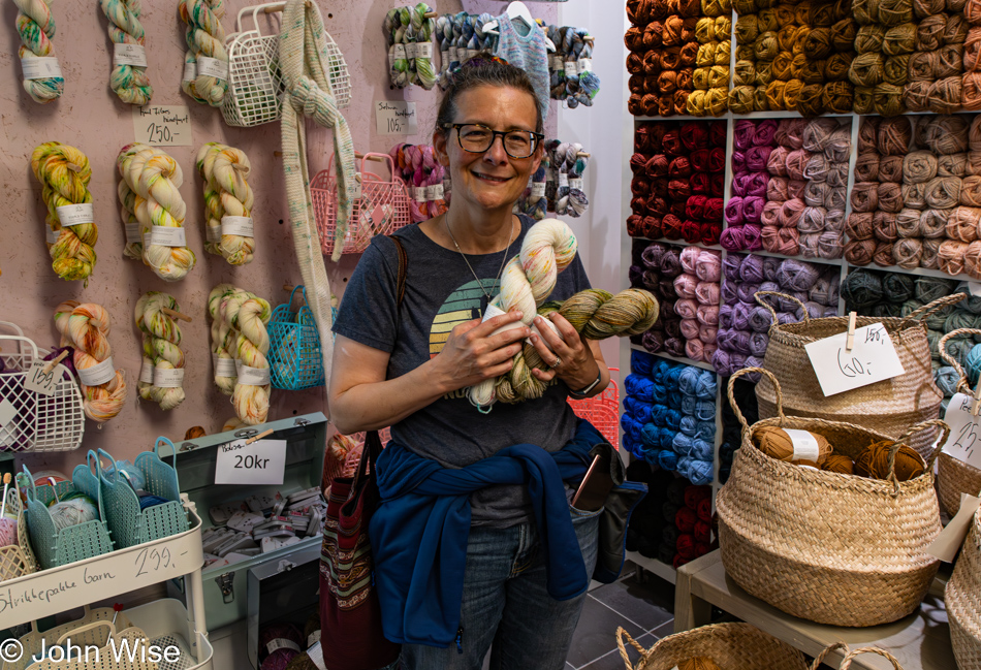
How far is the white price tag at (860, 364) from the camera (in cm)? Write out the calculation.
Edge pixels: (813, 369), (893, 345)
Physical size ~ 16.1 cm
Size in pixels = sqrt((893 - 813)**2 + (369 - 345)**2) = 84 px
Focal length ~ 700 px
Distance from the camera = focal length * physical size / size in pixels = 700 * 16.1 / 84 = 134.2 cm
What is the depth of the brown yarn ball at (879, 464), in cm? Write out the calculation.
Edge pixels: (854, 460), (924, 467)
Physical size ~ 11.0 cm
Size in pixels = sqrt((924 - 854)**2 + (467 - 460)**2) = 70 px
Distance from the camera = focal length * physical size / size in pixels = 700 * 11.0 / 70 = 110.0 cm
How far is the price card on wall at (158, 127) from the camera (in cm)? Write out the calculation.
Edge pixels: (133, 125), (190, 125)
Physical size ~ 16.6 cm
Size in pixels = 190 - 133 = 57 px
Distance from the camera = focal length * physical size / size in pixels = 700 * 16.6 / 57 = 203.9 cm
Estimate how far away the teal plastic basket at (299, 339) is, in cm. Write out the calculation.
Edge pixels: (289, 299), (302, 389)
Physical size ~ 28.4 cm
Size in pixels = sqrt((302 - 289)**2 + (389 - 299)**2) = 91 px
Distance from the camera = focal length * physical size / size in pixels = 700 * 28.4 / 91 = 218.5 cm
